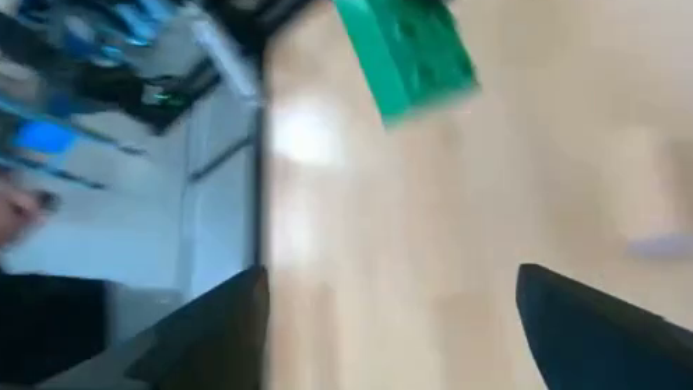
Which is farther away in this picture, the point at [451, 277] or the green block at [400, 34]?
The point at [451, 277]
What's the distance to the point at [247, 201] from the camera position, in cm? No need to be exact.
~52 centimetres
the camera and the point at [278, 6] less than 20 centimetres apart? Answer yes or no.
No
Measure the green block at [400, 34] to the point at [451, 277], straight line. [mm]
~199 millimetres
